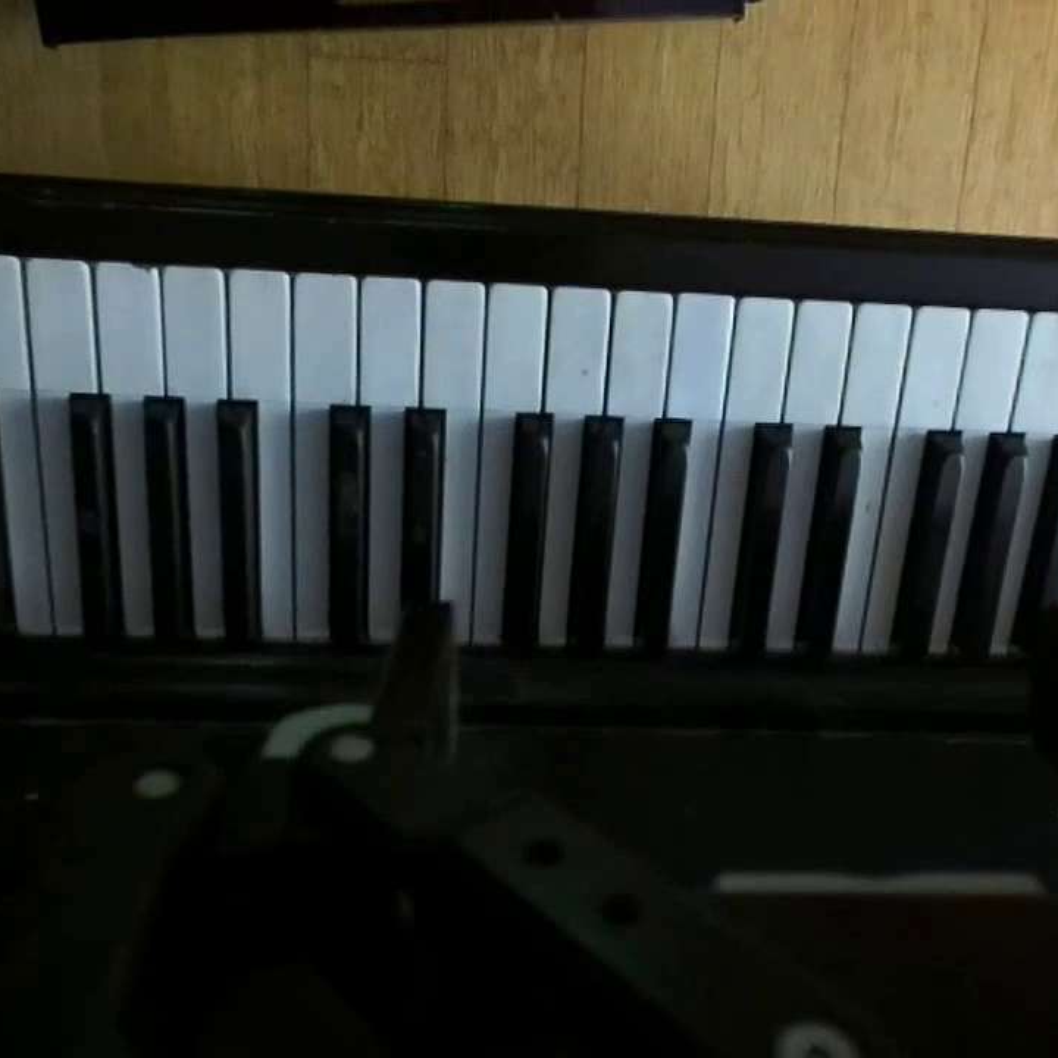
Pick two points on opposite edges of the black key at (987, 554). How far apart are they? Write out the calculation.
Physical span ~ 9.5 cm
Endpoints: (968, 656), (1011, 432)
Apparent span = sqrt((1011 - 968)**2 + (656 - 432)**2) = 228 px
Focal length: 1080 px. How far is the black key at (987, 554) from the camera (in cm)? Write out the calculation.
Distance = focal length * physical span / apparent span = 1080 * 9.5 / 228 = 45.0 cm
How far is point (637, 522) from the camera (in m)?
0.433
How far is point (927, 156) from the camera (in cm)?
113.5
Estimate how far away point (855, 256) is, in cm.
41.0
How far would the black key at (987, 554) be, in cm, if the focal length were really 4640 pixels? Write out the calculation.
Distance = focal length * physical span / apparent span = 4640 * 9.5 / 228 = 193.3 cm
